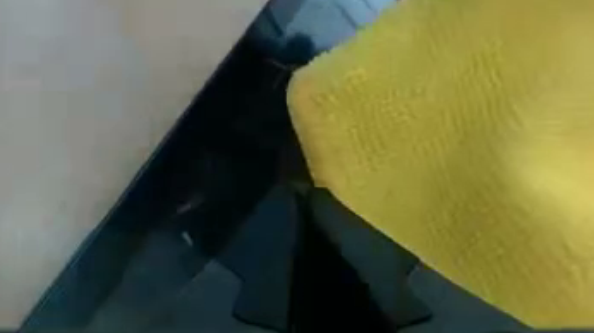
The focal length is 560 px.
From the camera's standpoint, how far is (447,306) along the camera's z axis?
6.6 cm

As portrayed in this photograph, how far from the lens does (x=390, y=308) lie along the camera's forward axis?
6.5 centimetres

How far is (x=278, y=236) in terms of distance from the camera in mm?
84

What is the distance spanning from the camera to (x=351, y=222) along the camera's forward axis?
0.090 metres

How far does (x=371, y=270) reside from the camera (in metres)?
0.074

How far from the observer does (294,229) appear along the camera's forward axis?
0.291 ft

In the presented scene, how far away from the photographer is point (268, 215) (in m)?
0.093

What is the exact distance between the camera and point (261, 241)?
0.271 ft

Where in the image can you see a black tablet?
[210,194]
